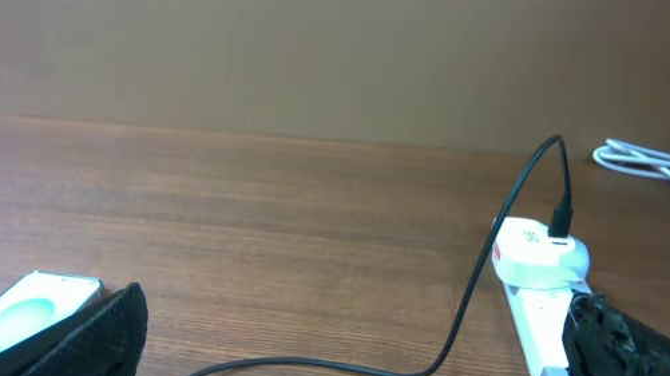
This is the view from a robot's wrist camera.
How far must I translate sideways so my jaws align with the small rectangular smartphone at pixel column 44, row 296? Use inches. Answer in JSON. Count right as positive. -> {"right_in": -9.4}
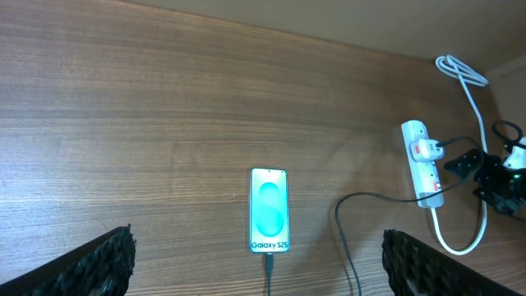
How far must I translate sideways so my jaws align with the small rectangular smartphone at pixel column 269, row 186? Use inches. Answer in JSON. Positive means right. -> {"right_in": 0.4}
